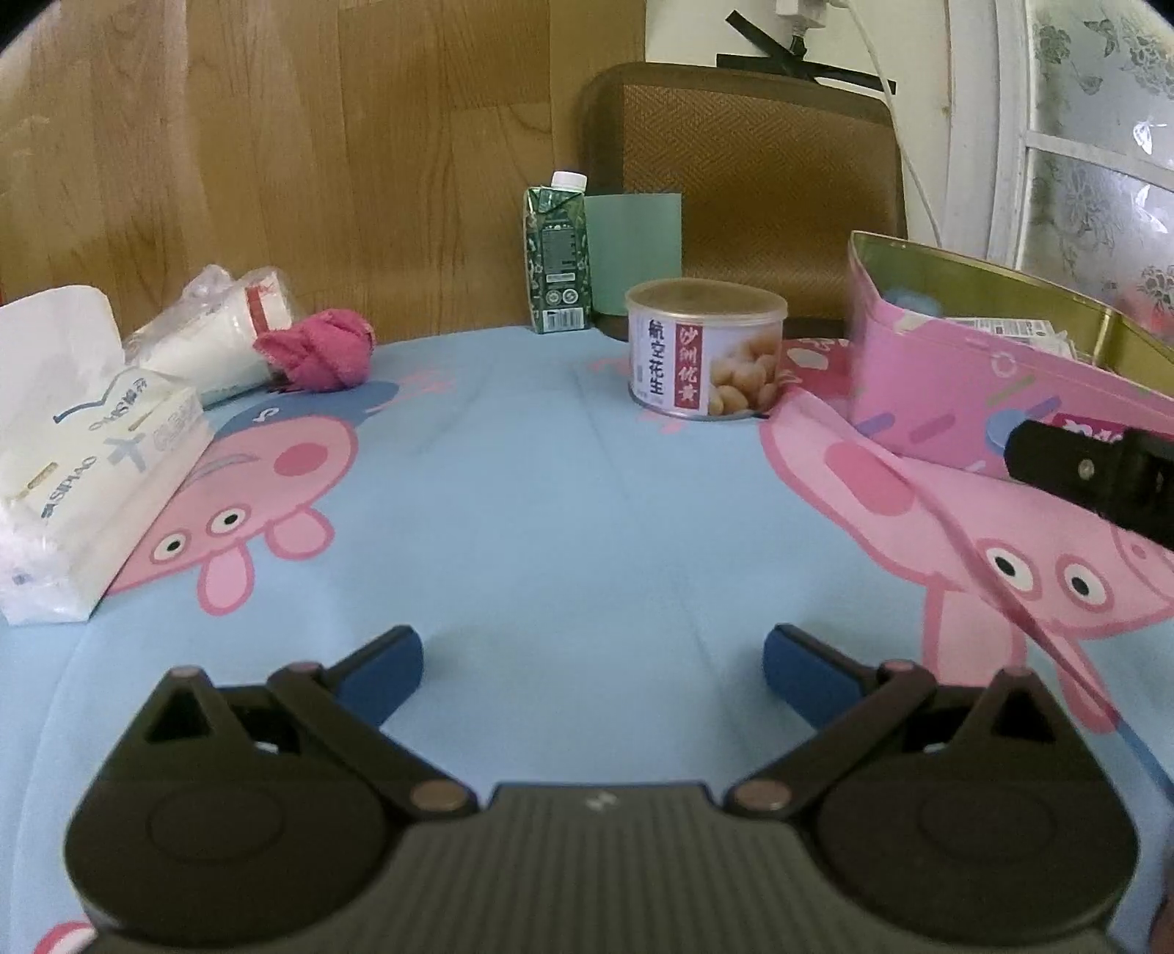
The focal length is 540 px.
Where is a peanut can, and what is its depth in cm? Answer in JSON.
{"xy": [703, 358], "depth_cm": 24.0}
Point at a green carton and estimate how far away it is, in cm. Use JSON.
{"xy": [558, 261], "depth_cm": 38.5}
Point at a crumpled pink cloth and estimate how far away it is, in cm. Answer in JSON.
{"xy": [318, 351], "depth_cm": 29.7}
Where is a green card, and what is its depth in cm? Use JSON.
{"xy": [635, 250], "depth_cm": 39.3}
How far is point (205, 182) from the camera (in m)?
0.318
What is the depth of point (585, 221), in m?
0.379
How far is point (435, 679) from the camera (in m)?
0.140
